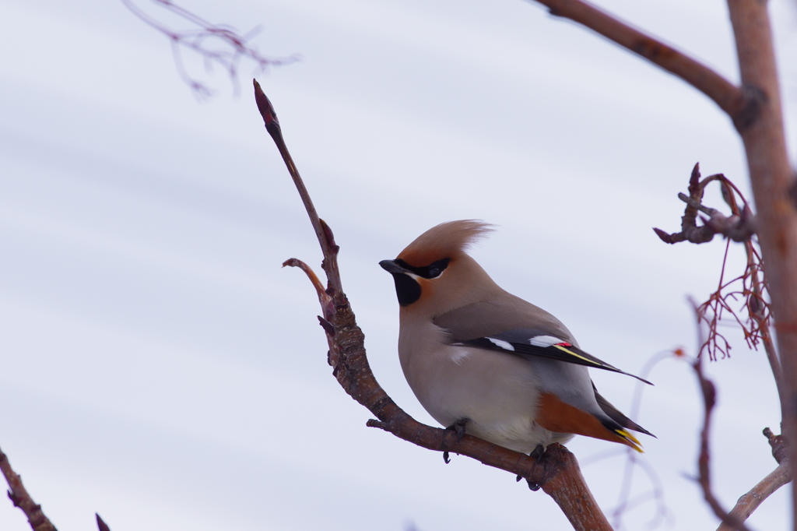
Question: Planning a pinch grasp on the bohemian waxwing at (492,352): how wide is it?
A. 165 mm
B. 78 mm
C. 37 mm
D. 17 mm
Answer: B. 78 mm

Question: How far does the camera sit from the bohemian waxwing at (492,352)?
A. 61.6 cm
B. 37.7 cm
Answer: A. 61.6 cm

